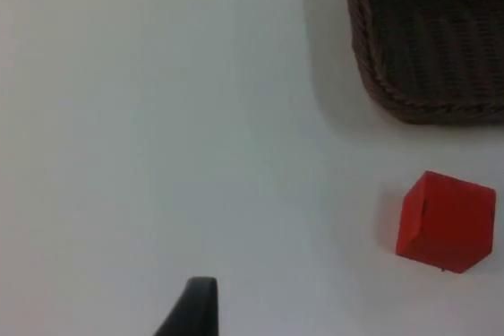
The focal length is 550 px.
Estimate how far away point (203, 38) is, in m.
0.489
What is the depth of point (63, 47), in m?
0.474
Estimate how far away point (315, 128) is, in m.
0.454
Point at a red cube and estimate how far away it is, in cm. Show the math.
Position in the image: (445, 220)
Opposite edges: (401, 210), (493, 236)
Size in the image = √((493 - 401)² + (236 - 210)²) = 96 px
Actual size ≈ 6.7 cm
Distance = focal length · actual size / size in the image = 550 · 6.7 / 96 = 38.4 cm
